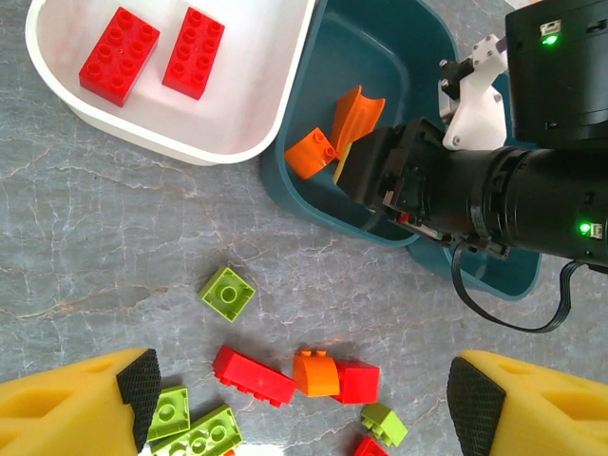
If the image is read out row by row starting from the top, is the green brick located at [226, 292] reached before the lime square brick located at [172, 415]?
yes

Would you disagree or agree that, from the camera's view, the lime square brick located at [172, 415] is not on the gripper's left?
disagree

